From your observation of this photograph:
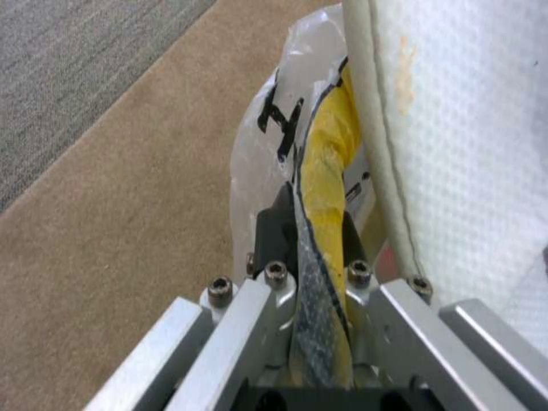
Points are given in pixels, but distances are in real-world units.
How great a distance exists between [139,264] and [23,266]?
5.68 inches

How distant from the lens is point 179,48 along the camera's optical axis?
0.581 meters

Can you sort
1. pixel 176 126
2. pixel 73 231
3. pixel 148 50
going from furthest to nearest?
pixel 148 50
pixel 176 126
pixel 73 231

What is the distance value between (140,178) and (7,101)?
0.257 metres

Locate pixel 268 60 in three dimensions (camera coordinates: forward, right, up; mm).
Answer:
(617, -13, 246)

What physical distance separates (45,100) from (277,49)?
458mm

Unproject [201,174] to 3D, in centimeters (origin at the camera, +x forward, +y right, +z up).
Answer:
(46.8, -12.3, 4.1)

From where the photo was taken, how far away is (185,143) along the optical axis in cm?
48.7

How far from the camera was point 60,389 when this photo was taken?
0.317 m

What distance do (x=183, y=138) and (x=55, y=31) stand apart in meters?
0.330

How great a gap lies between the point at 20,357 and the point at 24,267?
88 mm

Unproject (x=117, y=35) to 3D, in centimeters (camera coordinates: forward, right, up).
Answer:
(57.0, -32.8, 26.9)

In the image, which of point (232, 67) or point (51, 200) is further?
point (232, 67)

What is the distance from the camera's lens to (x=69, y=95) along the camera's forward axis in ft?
1.604

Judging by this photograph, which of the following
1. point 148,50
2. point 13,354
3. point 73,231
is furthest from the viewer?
point 148,50

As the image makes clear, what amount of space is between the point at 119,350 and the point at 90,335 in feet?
0.128

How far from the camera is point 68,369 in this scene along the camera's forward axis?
1.070ft

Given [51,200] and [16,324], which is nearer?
[16,324]

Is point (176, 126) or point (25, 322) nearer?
point (25, 322)

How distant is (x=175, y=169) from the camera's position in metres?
0.462

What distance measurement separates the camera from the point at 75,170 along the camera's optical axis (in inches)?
16.86

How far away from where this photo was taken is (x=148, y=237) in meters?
0.408

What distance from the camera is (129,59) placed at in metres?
0.548
